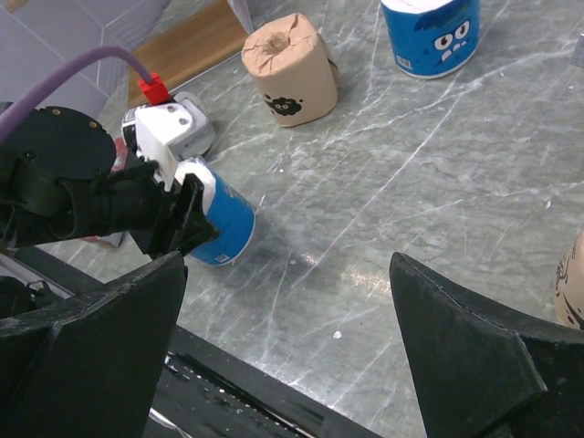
estimated depth of the surface at x=67, y=328 - 3 in
the surface at x=288, y=171 depth (from camera) - 20 in
depth reading for the surface at x=217, y=58 - 27 in
camera-to-surface at x=446, y=159 distance - 17 in
depth reading for the surface at x=332, y=83 - 20 in
lens-to-surface at x=15, y=274 distance - 26 in
the surface at x=420, y=318 distance to camera - 4 in
the surface at x=332, y=83 ↔ the surface at x=67, y=328 distance - 19 in
